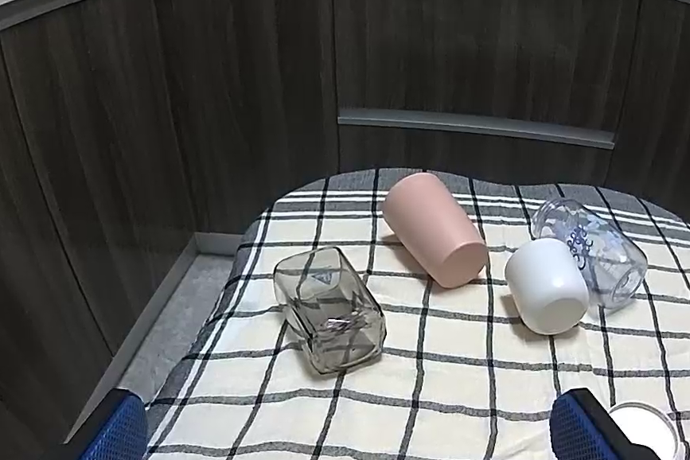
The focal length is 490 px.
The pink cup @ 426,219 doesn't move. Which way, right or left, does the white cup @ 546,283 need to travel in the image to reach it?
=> left
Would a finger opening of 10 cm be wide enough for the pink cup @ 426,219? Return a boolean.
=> true
